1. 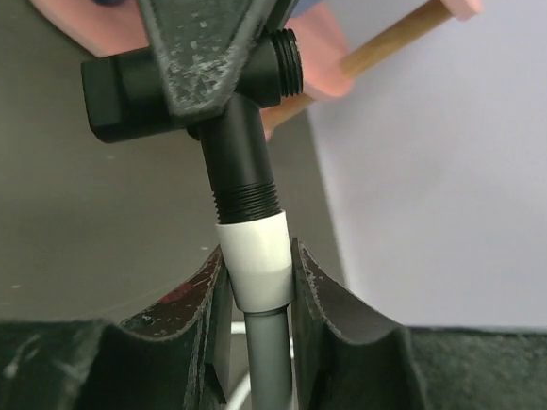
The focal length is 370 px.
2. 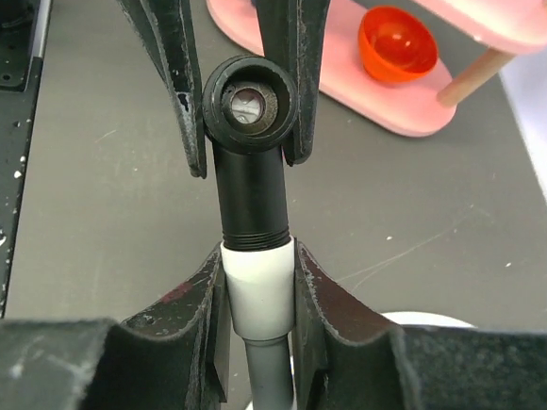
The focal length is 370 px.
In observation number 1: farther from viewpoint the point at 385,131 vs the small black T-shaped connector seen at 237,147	The point at 385,131
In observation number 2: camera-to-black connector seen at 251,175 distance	10.6 cm
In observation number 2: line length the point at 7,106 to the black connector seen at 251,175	39.4 cm
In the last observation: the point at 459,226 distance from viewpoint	50.0 cm
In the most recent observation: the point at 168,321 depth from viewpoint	7.6 cm
